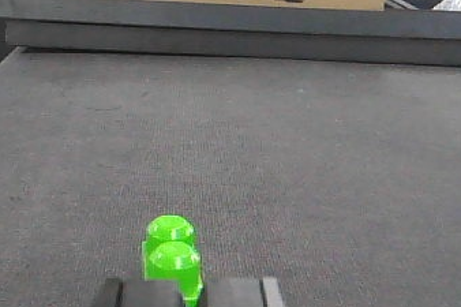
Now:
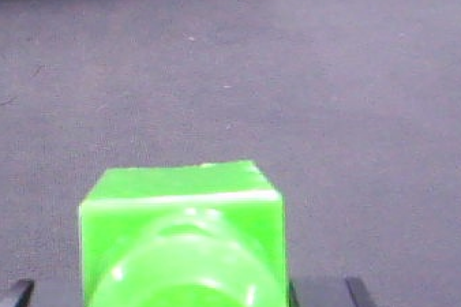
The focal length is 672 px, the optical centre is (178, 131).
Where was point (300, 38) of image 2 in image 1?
[416, 102]
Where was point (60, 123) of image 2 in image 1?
[160, 126]
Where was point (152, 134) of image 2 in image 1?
[254, 142]
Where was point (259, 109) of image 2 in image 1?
[371, 139]
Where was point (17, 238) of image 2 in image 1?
[103, 189]
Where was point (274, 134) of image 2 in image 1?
[388, 155]
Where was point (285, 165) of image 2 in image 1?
[401, 176]
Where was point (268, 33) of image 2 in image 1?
[380, 95]
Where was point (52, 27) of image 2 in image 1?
[162, 72]
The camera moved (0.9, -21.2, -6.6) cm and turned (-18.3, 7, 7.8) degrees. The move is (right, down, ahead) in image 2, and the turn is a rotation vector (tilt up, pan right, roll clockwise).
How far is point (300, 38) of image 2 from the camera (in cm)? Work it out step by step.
Match in image 1: (416, 102)
Lens distortion: small
Without the rotation = (416, 102) rotated by (18.3, -7, -7.8) degrees = (319, -147)
Shift in y = -147 - 38 = -185 px
Pixels from centre = -147 - 131 = -278 px
Depth = (focal length * move down - pixels from centre * move ahead) / shift = (672 * (-21.2) - (-278) * (-6.6)) / (-185) = (-14246.4 - 1834.8) / (-185) = -16081.2 / (-185) = 86.9 cm
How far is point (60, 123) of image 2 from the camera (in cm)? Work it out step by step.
Match in image 1: (160, 126)
Lens distortion: small
Without the rotation = (160, 126) rotated by (18.3, -7, -7.8) degrees = (57, -89)
Shift in y = -89 - 123 = -212 px
Pixels from centre = -89 - 131 = -220 px
Depth = (focal length * move down - pixels from centre * move ahead) / shift = (672 * (-21.2) - (-220) * (-6.6)) / (-212) = (-14246.4 - 1452) / (-212) = -15698.4 / (-212) = 74.0 cm
